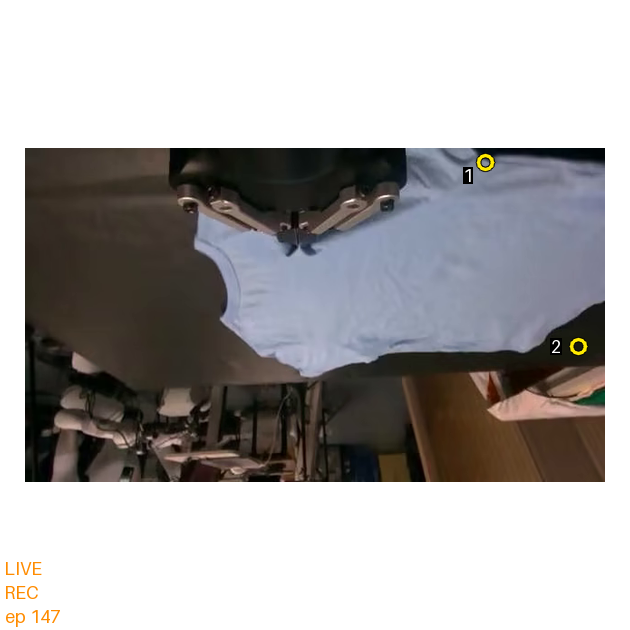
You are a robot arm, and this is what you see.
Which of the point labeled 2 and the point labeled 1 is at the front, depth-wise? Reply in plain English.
The point labeled 1 is closer to the camera.
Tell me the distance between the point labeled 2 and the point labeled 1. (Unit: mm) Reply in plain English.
The distance is about 572 millimeters.
